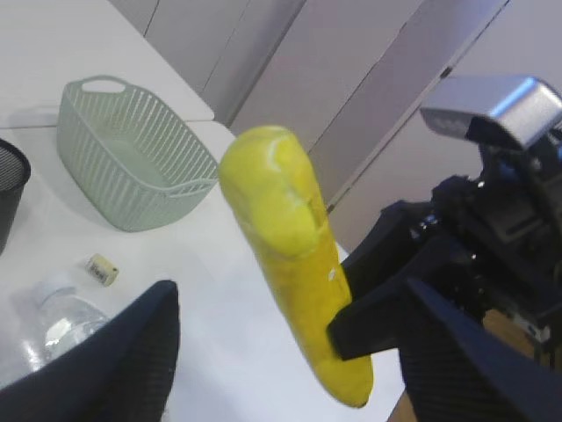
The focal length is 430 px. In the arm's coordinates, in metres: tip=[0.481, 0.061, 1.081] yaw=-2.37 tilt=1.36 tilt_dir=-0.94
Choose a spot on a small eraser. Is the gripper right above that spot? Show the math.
Small eraser: pixel (102, 270)
Going straight down, the gripper lands: below the picture
Gap right in the picture ≈ -0.032 m
Gap up in the picture ≈ 0.258 m
Picture right, in the arm's axes = (cos(yaw), sin(yaw)) = (cos(-2.37), sin(-2.37)) = (-0.717, -0.697)
Picture up, in the arm's axes = (-sin(yaw), cos(yaw)) = (0.697, -0.717)
Move = gap right × picture right + gap up × picture up = -0.032 × (-0.717, -0.697) + 0.258 × (0.697, -0.717) = (0.203, -0.163) m
Target = tip + move = (0.481, 0.061) + (0.203, -0.163) = (0.684, -0.102) m
Distance to move = √(0.203² + (-0.163)²) = 0.260 m
Lined up (within 0.02 m)? 0.260 ≥ 0.02, so no
